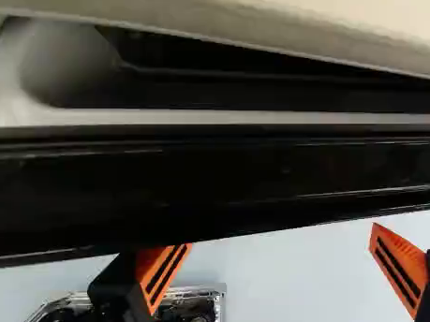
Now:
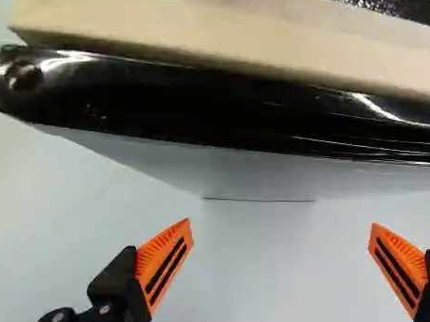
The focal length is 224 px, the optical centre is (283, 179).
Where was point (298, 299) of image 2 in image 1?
[285, 243]
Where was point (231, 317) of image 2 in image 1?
[221, 258]
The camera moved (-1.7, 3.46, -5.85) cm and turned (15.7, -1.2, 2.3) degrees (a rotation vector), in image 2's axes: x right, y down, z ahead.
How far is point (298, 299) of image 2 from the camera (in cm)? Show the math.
Same point in image 1: (285, 243)
Lens distortion: small
Without the rotation = (285, 243) rotated by (-15.7, 1.2, -2.3) degrees = (295, 317)
Shift in y = 317 - 299 = 18 px
Pixels from centre = 317 - 179 = 138 px
Depth = (focal length * move down - pixels from centre * move ahead) / shift = (224 * 3.46 - 138 * (-5.85)) / 18 = (775.04 - (-807.3)) / 18 = 1582.34 / 18 = 87.9 cm
